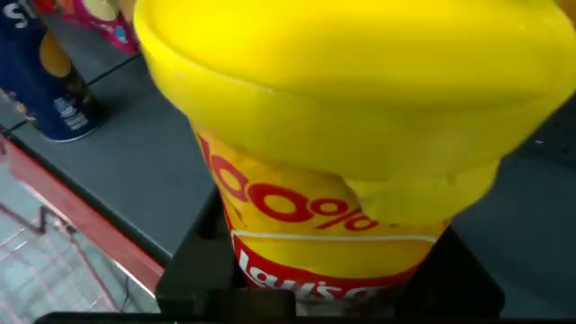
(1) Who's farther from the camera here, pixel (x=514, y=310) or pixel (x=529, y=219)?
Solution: pixel (x=529, y=219)
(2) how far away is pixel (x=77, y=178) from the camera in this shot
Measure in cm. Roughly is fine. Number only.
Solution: 29
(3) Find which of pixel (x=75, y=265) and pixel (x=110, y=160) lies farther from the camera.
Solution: pixel (x=75, y=265)
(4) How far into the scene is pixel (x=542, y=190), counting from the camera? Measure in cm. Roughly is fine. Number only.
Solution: 29
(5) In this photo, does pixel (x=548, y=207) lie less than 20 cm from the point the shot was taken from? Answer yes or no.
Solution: No.
